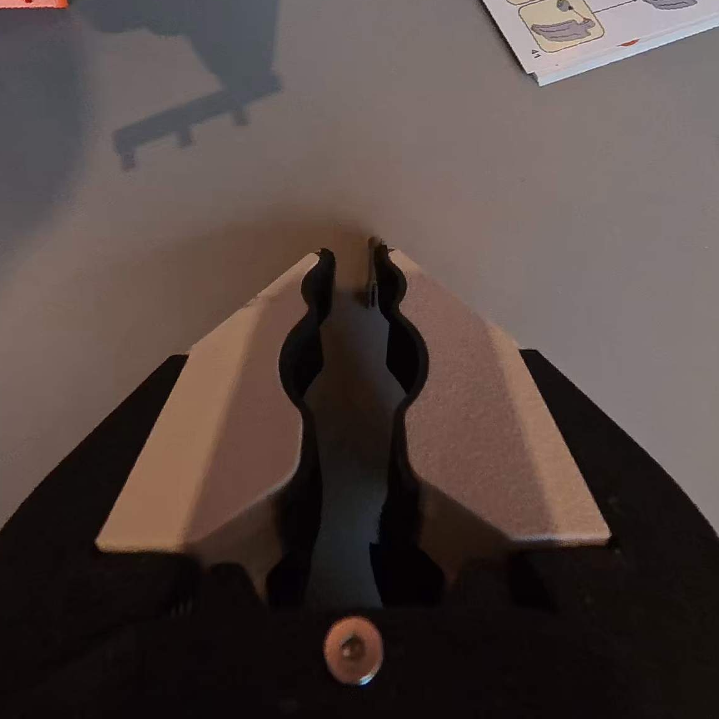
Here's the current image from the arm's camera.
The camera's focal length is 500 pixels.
- What is the distance between the camera and point 213,56?
- 6.8 in
- the camera and point 568,474 less than 5 in apart? True or false?
- true
- am i right that point 638,196 is further from camera than point 286,380
True or false?
- true
- Now find how far point 350,249 is from point 568,474.
- 4.1 in
- Need to know if point 478,452 is further from the camera than point 396,396. True or false?
- false
